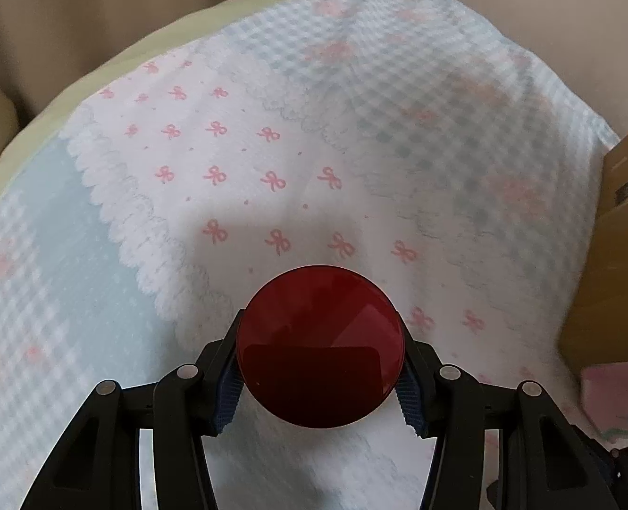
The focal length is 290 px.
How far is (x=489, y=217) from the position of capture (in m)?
0.178

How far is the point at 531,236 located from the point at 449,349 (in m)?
0.114

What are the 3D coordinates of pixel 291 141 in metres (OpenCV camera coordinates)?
(-0.015, -0.078, 0.188)

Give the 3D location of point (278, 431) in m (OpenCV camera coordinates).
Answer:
(-0.019, 0.091, 0.129)

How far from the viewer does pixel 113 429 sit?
51 mm

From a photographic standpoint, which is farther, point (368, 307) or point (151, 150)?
point (151, 150)

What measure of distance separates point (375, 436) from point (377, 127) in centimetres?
20.3

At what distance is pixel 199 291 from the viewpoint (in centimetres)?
14.9

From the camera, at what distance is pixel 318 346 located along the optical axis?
0.084 meters

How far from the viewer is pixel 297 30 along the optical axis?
240 mm

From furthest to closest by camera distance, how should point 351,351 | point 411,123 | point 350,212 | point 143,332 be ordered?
point 411,123, point 350,212, point 143,332, point 351,351

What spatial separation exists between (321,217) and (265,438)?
0.418ft

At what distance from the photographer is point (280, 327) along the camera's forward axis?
8.7 cm

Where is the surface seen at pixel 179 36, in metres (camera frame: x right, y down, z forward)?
(-0.168, -0.265, 0.252)

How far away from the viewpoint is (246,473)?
0.385 feet

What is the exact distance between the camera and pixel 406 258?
6.47 inches

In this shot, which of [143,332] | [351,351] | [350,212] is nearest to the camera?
[351,351]

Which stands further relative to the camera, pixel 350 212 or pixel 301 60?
pixel 301 60

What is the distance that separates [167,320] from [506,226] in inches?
9.01

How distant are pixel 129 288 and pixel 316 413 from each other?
0.427 feet

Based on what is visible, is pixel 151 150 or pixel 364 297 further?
pixel 151 150

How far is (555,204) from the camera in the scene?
0.187 metres

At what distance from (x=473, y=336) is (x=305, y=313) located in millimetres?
119
